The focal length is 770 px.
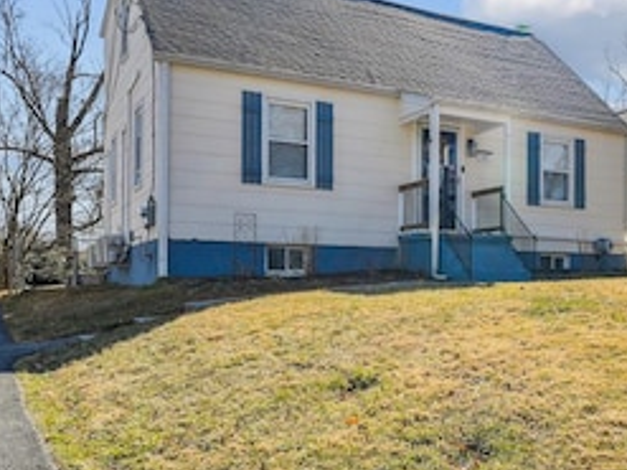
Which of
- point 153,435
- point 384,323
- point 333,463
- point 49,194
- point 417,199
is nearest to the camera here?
point 333,463

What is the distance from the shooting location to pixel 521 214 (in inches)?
582

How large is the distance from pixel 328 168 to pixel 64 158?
48.4 ft

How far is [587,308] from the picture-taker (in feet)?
25.5

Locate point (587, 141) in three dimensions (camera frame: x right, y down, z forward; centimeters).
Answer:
(579, -201, 1560)

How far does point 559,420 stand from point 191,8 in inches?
461

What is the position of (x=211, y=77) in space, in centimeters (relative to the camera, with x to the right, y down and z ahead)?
(-155, -257, 1335)

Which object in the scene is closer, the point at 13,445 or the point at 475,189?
the point at 13,445

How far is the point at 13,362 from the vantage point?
30.0ft

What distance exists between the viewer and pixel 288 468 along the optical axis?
461 centimetres

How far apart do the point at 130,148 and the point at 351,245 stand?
16.0 ft

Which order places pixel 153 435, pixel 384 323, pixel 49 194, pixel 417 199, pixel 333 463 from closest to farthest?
pixel 333 463 < pixel 153 435 < pixel 384 323 < pixel 417 199 < pixel 49 194

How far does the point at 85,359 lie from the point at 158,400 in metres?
2.37

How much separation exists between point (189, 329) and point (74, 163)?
61.7 ft

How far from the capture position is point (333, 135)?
45.7 feet

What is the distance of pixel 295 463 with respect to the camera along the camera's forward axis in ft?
15.3

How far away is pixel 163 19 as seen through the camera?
1393 centimetres

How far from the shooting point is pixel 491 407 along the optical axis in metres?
5.04

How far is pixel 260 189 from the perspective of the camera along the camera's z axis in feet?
44.2

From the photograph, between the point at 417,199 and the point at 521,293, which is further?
the point at 417,199

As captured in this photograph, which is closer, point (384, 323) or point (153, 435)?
point (153, 435)

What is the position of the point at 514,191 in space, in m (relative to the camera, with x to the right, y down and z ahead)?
(3.94, -0.85, 14.73)

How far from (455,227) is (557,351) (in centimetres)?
796
